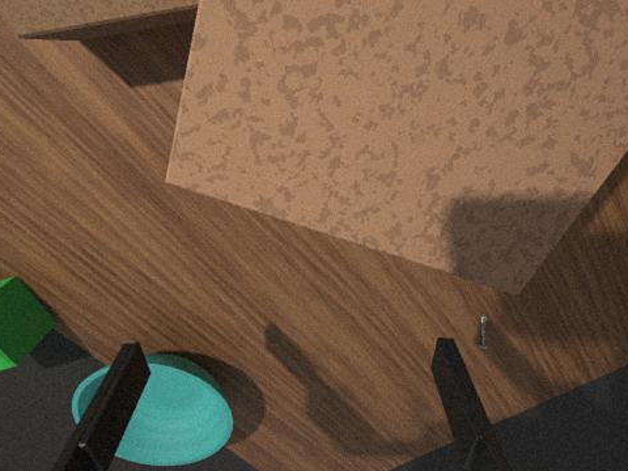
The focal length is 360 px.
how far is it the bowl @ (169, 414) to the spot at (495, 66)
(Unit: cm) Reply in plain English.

The segment joining the bowl @ (169, 414) and the spot at (495, 66) has a length of 26.2 centimetres.

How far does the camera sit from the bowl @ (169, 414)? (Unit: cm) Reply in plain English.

Relative to the camera, the bowl @ (169, 414) sits at a depth of 24.0 centimetres.

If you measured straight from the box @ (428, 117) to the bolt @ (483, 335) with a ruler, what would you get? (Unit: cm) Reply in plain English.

distance from the box @ (428, 117) to the bolt @ (483, 335) is roughly 17.2 centimetres

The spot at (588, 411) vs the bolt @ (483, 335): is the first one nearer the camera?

no

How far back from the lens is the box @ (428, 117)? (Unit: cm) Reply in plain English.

The scene depth at the box @ (428, 117) is 8.8 centimetres.

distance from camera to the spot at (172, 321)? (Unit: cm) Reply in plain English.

The range from the camera to the spot at (172, 321) is 21.1 centimetres.

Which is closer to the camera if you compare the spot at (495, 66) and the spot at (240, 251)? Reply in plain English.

Checking the spot at (495, 66) against the spot at (240, 251), the one with less depth is the spot at (495, 66).

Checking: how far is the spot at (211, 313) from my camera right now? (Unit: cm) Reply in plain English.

From the viewpoint of this photo, the spot at (211, 313) is 20.9 centimetres away.

